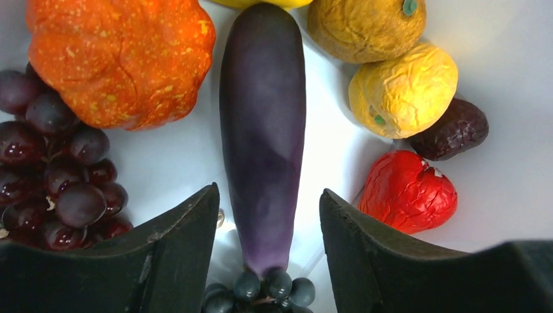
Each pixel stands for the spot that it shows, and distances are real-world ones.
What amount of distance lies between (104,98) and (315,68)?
0.430 ft

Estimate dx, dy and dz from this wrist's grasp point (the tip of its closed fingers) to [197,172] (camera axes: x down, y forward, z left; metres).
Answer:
(-0.010, 0.042, 0.048)

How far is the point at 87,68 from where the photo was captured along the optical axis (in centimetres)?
10.4

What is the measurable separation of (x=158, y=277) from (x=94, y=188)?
8.2cm

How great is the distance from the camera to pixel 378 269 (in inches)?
2.67

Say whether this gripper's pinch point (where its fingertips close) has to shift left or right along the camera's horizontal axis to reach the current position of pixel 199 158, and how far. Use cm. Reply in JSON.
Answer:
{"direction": "left", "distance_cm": 4.6}

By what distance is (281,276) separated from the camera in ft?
0.60

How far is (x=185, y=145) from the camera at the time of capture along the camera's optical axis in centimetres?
18.4

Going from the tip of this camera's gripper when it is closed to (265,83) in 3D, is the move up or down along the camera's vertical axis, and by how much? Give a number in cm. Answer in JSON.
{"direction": "up", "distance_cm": 5.7}

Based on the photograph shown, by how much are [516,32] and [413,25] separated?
0.206 feet

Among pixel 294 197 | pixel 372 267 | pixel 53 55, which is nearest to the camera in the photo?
pixel 372 267

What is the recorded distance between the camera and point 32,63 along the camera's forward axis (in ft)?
0.35

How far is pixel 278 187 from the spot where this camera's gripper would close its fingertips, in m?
0.01

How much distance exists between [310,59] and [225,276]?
17.1cm

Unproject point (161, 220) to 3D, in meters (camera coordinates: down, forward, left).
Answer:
(0.021, 0.099, 0.039)

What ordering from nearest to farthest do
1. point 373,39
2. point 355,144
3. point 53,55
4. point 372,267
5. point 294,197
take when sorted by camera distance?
point 372,267, point 53,55, point 373,39, point 294,197, point 355,144

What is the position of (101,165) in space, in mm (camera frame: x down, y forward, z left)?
(4, 157, 95)

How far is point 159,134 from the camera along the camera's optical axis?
17.9cm

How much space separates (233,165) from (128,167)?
0.07 meters

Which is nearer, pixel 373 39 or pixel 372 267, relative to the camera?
pixel 372 267

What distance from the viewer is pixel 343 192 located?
0.22 meters

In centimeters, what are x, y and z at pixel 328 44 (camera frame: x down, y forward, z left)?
(-6.6, 16.1, -3.3)

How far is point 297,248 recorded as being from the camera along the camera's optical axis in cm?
22.5

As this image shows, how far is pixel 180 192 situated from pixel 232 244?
0.182 ft

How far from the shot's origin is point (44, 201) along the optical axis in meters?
0.14

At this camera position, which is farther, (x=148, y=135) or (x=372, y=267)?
(x=148, y=135)
